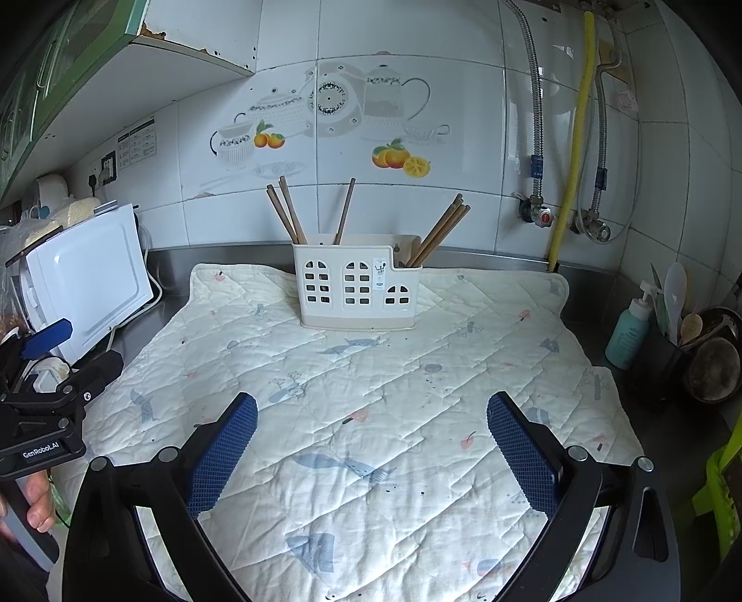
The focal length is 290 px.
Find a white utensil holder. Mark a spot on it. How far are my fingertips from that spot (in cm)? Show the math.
Where the fingertips would meet: pixel (372, 393), depth ~ 12.9 cm
White utensil holder: pixel (351, 285), depth ~ 42.7 cm
Forward = object depth - fingertip depth = 42.7 - 12.9 = 29.8 cm
Right of the fingertips ~ -2.9 cm
Down from the fingertips ~ -8.1 cm
Straight-line distance = sqrt(forward**2 + right**2 + down**2) = sqrt(29.8**2 + (-2.9)**2 + (-8.1)**2) = 31.0 cm
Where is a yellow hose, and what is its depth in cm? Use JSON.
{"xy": [557, 245], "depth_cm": 44.5}
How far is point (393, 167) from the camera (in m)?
0.443
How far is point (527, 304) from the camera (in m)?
0.492
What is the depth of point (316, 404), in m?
0.324
